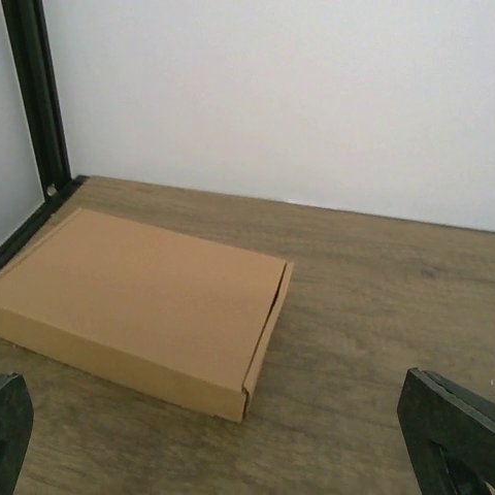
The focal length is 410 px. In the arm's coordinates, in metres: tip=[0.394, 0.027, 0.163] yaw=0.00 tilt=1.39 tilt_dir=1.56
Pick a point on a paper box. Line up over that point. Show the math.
Paper box: pixel (136, 300)
Going straight down, the gripper lands: below the image
Offset right in the image ~ -0.047 m
Offset up in the image ~ 0.154 m
Image right, in the arm's axes = (cos(yaw), sin(yaw)) = (cos(0.00), sin(0.00)) = (1.000, 0.000)
Image up, in the arm's axes = (-sin(yaw), cos(yaw)) = (0.000, 1.000)
Move = offset right * image right + offset up * image up = -0.047 * (1.000, 0.000) + 0.154 * (0.000, 1.000) = (-0.047, 0.154) m
Target = tip + move = (0.394, 0.027) + (-0.047, 0.154) = (0.347, 0.181) m
Length of the move = sqrt((-0.047)**2 + 0.154**2) = 0.161 m
Lined up already (within 0.02 m)? 0.161 >= 0.02, so no
